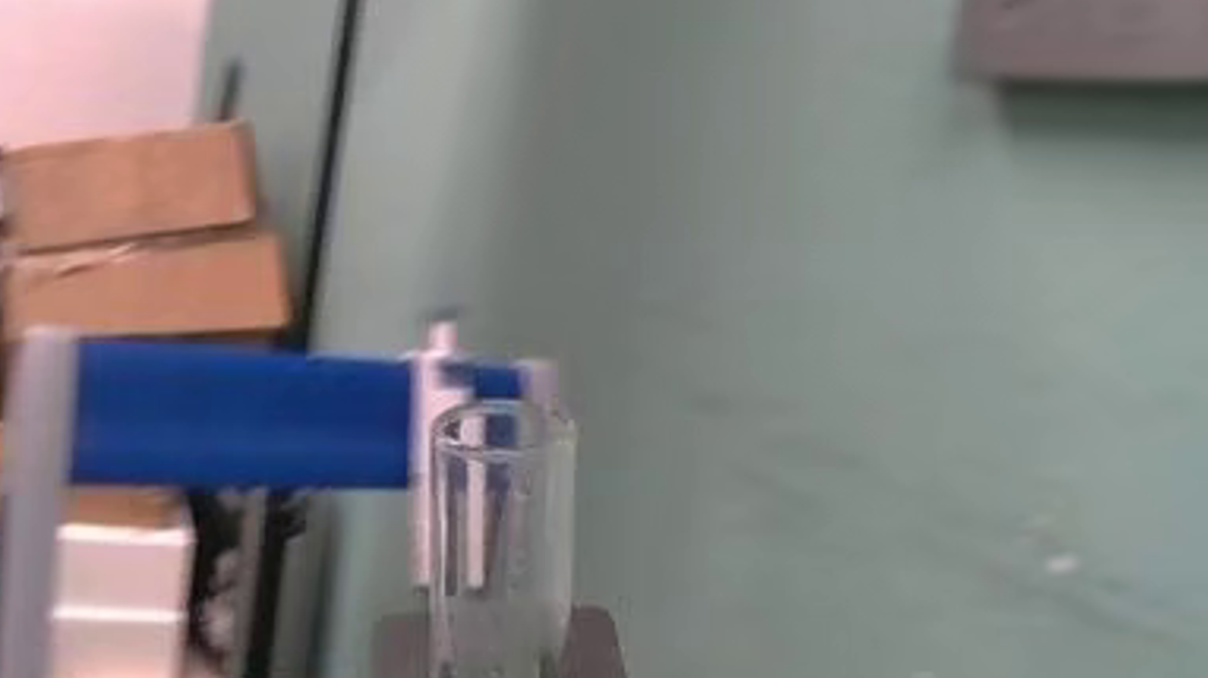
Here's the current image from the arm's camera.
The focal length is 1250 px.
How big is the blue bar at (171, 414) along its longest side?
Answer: Based on the photo, the length of the blue bar at (171, 414) is estimated at 176 mm.
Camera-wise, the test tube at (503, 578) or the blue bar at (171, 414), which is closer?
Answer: Weighing the test tube at (503, 578) against the blue bar at (171, 414) for camera distance, the nearer is the test tube.
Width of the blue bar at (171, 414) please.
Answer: The blue bar at (171, 414) is approximately 68 mm in width.
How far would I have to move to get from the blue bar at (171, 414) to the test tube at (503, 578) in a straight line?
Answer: The vector from the blue bar at (171, 414) to the test tube at (503, 578) has a length of 488 mm.
